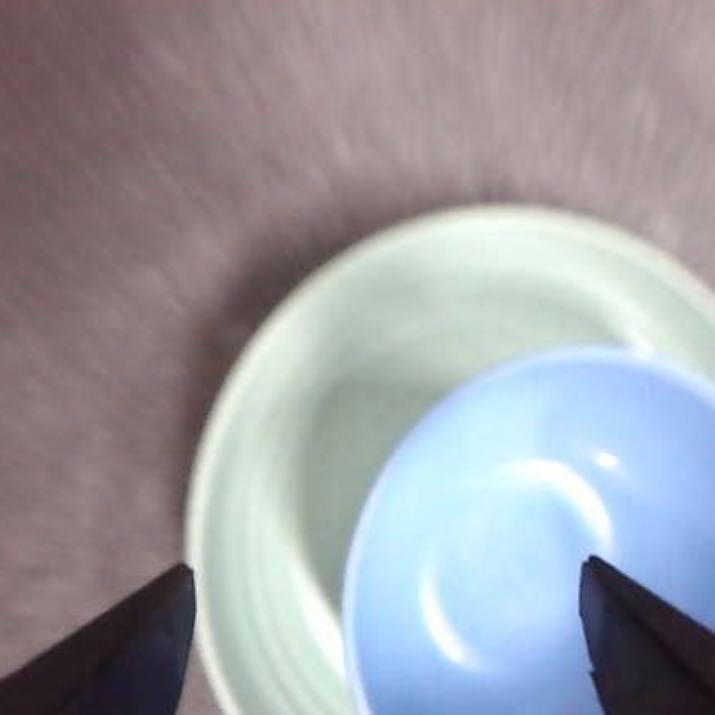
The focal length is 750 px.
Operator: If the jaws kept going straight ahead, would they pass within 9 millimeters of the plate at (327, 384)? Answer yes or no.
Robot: no
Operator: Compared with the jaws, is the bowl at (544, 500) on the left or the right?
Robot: right
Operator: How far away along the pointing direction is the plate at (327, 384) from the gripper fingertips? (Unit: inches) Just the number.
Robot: 4.7
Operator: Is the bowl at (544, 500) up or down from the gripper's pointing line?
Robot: down
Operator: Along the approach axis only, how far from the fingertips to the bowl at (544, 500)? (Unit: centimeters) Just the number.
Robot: 12.1
